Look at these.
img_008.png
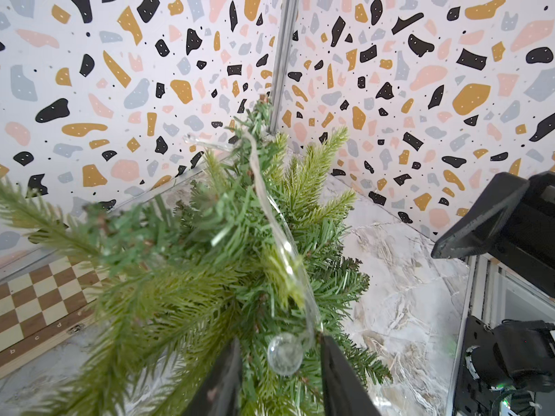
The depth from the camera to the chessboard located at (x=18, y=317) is 343mm.
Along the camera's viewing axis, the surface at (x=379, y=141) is 666mm out.
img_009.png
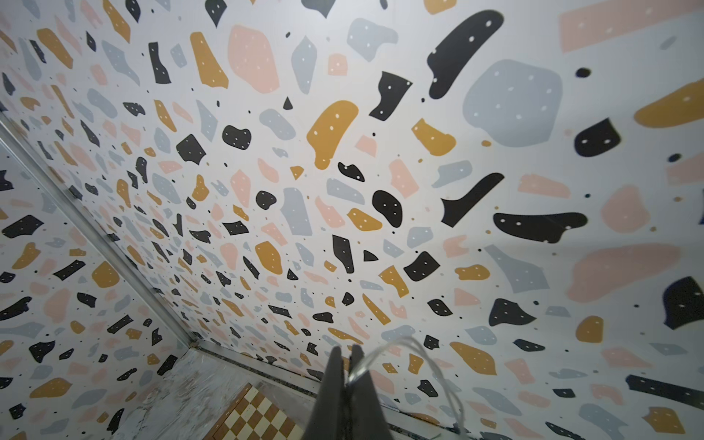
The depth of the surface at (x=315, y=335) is 475mm.
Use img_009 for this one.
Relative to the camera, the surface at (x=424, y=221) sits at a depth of 248mm.
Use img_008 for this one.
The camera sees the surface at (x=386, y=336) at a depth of 449mm.
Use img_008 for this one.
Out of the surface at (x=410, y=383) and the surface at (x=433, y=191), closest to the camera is the surface at (x=410, y=383).
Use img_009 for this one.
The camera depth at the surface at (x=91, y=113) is 404mm.
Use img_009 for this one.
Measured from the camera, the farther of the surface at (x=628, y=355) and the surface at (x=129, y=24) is the surface at (x=129, y=24).
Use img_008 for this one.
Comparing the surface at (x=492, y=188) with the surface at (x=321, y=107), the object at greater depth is the surface at (x=321, y=107).
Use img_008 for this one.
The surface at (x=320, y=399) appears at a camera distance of 147mm.
